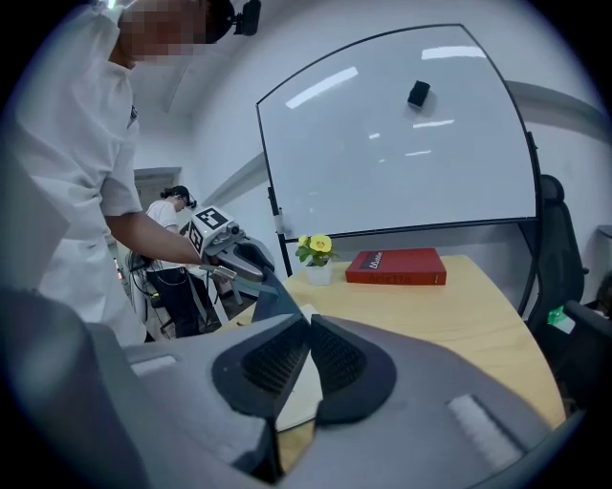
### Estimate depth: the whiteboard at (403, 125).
369 mm

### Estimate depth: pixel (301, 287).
440 mm

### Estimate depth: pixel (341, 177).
555 mm

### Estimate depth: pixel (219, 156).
1291 mm

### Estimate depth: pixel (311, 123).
548 mm

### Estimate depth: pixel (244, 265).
254 mm

